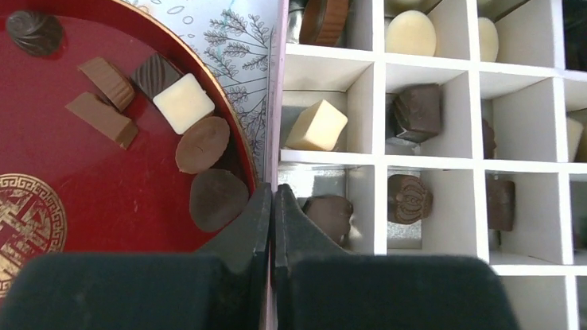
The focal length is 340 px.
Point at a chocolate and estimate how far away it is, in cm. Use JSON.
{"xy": [33, 26], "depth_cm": 19.3}
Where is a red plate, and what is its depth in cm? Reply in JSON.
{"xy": [47, 191], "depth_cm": 19.2}
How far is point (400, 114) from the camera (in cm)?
18.0
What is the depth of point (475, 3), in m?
0.162
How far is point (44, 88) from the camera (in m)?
0.201
